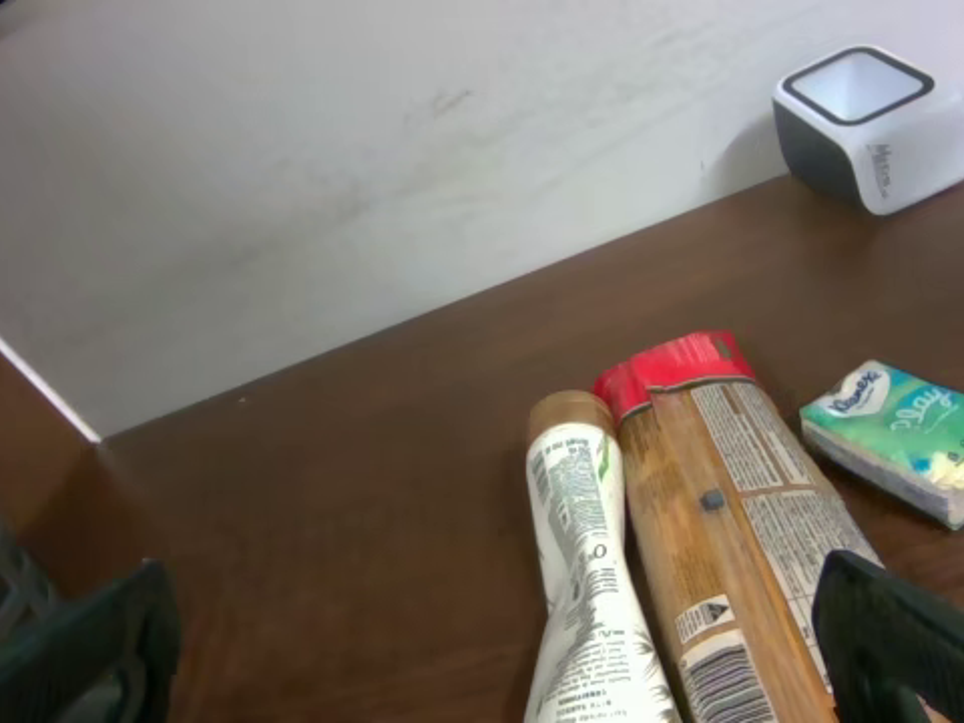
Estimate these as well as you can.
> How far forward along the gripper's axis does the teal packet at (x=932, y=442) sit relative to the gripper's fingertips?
Approx. 5.6 in.
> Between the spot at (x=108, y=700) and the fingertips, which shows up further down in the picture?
The spot at (x=108, y=700).
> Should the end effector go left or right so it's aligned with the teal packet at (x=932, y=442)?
Right.
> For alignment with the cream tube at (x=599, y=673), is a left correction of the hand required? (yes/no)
No.
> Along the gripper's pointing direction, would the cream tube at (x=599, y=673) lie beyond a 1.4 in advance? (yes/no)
Yes.
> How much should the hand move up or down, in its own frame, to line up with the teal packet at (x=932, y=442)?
2.6 in down.
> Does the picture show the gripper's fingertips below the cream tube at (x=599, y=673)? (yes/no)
No.
